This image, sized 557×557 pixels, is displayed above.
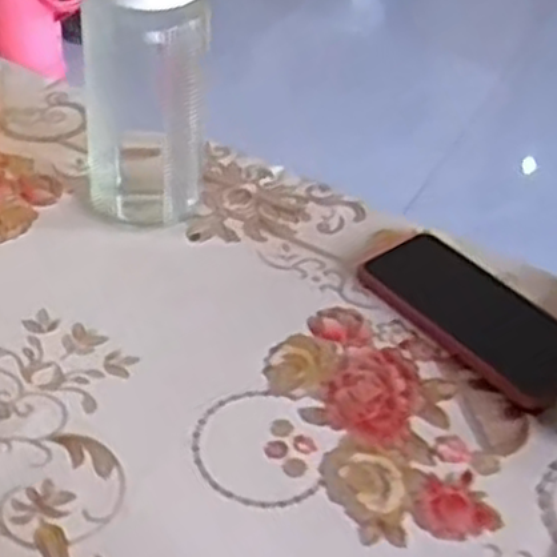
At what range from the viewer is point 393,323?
646mm

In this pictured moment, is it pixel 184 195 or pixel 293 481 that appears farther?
pixel 184 195

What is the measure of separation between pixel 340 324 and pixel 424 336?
58 millimetres

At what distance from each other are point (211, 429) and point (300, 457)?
5.6 cm

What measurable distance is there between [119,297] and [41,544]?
0.191 m

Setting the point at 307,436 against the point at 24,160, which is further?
the point at 24,160

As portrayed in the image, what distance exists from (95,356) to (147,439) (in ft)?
0.249

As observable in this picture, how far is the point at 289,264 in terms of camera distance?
686mm

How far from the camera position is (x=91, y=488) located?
1.713 feet

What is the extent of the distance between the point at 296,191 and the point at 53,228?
0.197 m

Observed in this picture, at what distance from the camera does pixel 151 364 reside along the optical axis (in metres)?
0.598

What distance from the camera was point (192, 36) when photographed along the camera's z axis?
0.615m

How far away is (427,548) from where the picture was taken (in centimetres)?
51.8

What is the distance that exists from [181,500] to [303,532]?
0.070m

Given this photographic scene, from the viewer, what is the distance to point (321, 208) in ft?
2.407

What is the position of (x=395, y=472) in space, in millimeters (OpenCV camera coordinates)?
(69, 114, 554)

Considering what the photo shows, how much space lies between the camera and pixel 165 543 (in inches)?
19.86

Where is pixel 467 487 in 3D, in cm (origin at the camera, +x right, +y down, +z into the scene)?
(11.0, 12.2, 55.0)

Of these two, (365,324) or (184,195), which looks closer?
(365,324)

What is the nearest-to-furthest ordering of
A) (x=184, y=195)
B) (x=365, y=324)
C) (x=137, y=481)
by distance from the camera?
(x=137, y=481) → (x=365, y=324) → (x=184, y=195)

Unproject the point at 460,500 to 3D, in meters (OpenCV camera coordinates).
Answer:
(0.105, 0.128, 0.543)

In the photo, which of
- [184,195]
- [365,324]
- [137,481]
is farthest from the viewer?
[184,195]

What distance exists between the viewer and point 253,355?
614 millimetres
